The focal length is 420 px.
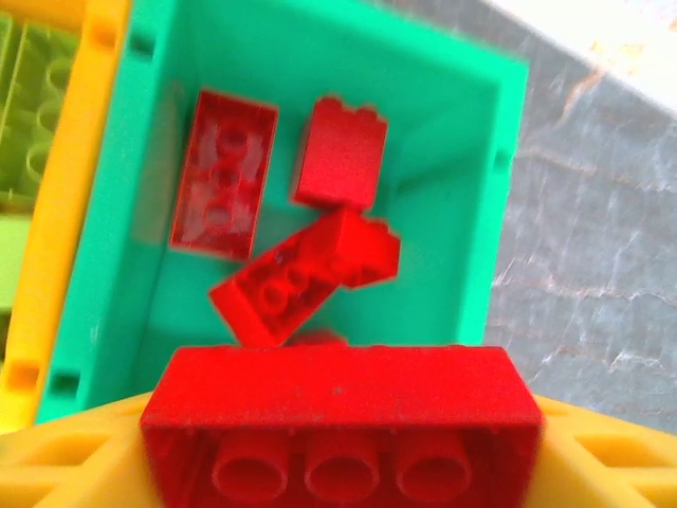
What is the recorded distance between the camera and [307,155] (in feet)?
0.541

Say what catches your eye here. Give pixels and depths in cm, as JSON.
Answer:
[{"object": "green bin", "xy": [465, 201], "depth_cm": 14.4}, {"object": "red lego", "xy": [341, 420], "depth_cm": 6.1}]

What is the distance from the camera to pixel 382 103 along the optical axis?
0.526 feet

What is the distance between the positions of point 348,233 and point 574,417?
102mm

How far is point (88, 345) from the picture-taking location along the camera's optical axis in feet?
0.344

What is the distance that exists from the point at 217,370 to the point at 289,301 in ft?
0.333

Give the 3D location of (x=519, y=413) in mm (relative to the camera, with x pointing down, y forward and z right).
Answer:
(24, 64, 29)

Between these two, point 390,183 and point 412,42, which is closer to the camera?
point 412,42

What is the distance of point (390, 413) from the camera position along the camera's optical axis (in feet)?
0.206

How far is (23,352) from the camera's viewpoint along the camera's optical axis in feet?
0.335

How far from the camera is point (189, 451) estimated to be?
0.224ft

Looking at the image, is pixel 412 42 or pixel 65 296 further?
pixel 412 42

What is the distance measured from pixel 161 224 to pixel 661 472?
6.03 inches

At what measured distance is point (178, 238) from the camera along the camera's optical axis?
0.168 meters

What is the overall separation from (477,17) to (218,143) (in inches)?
6.34

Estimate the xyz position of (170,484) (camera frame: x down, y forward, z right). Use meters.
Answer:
(0.039, 0.070, -0.027)

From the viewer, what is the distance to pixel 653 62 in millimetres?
253

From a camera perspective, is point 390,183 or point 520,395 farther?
point 390,183
